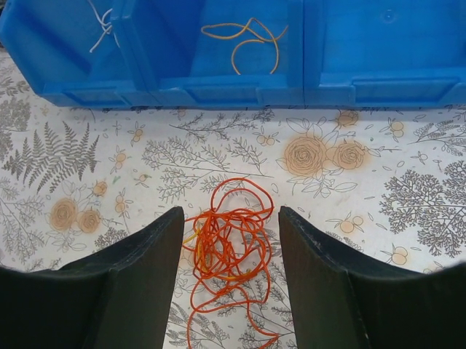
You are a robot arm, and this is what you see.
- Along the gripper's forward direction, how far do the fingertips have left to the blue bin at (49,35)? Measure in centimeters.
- about 25.4 centimeters
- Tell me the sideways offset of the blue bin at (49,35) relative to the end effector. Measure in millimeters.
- left 213 millimeters
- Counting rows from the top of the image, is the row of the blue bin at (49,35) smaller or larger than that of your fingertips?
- smaller
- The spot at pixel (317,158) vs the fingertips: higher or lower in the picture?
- higher
